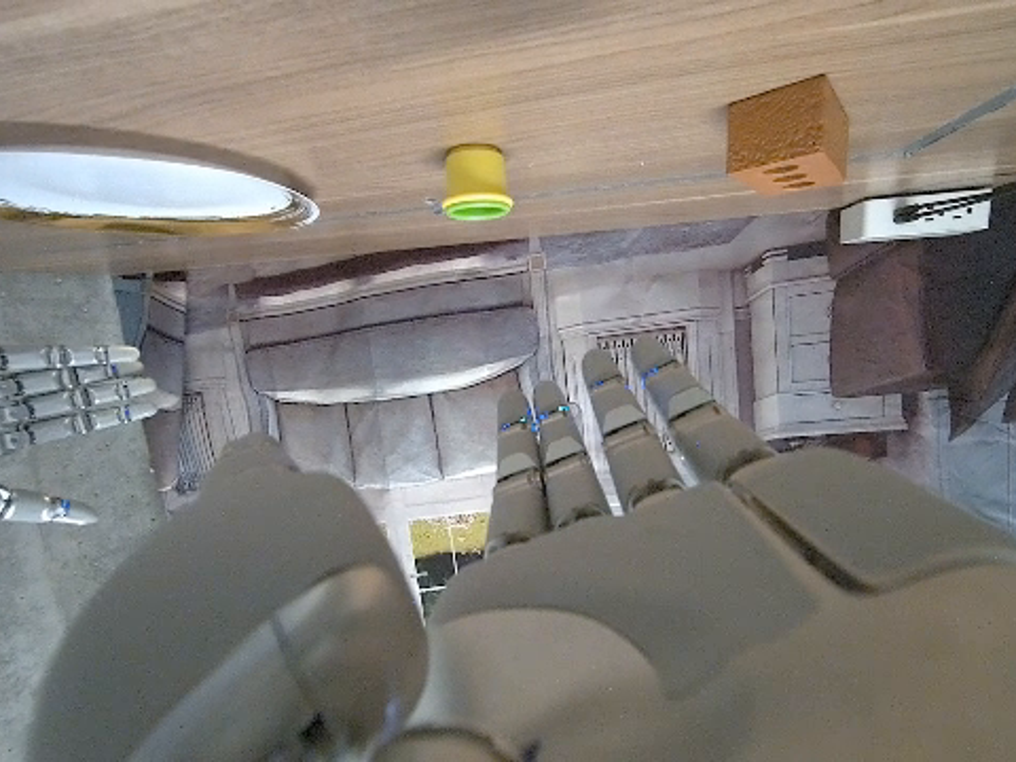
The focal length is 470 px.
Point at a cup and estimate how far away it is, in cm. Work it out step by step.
Position in the image: (477, 180)
Endpoints: (445, 183), (506, 183)
Apparent size = 506 − 445 = 61 px
Actual size ≈ 4.6 cm
Distance = focal length × actual size ÷ apparent size = 470 × 4.6 ÷ 61 = 35.4 cm
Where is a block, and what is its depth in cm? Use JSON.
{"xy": [786, 134], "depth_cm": 28.9}
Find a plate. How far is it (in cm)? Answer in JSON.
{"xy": [96, 185], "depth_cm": 37.1}
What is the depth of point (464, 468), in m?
0.834
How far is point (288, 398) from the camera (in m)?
0.910
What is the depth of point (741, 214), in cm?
68.8
